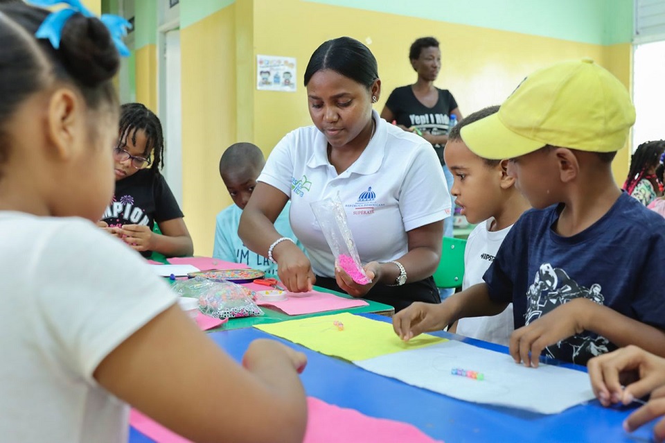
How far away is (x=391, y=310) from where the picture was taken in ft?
4.69

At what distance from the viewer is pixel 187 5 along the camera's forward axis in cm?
527

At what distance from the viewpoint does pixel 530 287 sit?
1.19m

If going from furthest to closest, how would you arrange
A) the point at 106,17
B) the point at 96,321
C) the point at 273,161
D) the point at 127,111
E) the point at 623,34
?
the point at 623,34 → the point at 127,111 → the point at 273,161 → the point at 106,17 → the point at 96,321

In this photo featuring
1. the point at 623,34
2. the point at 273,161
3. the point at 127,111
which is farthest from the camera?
the point at 623,34

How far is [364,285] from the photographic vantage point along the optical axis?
1488 mm

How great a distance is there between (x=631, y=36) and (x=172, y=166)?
475cm

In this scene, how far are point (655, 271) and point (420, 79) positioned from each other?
3515mm

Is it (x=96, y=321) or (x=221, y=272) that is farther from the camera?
(x=221, y=272)

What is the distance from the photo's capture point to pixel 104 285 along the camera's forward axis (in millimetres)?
442

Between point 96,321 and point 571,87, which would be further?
point 571,87

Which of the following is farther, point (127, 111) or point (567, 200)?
point (127, 111)

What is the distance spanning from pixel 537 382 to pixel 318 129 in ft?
3.94

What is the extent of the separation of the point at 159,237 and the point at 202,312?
38.8 inches

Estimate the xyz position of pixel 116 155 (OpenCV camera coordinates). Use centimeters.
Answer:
(-80, -24, 226)

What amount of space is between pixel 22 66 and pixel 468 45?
5.12 metres

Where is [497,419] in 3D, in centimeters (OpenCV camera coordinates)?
(20, 24, 74)

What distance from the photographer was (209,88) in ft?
16.4

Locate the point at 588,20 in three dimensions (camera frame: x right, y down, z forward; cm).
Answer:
(255, -200, 607)

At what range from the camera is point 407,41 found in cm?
479

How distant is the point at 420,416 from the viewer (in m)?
0.76

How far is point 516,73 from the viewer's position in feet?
18.2

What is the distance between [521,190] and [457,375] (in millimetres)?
411
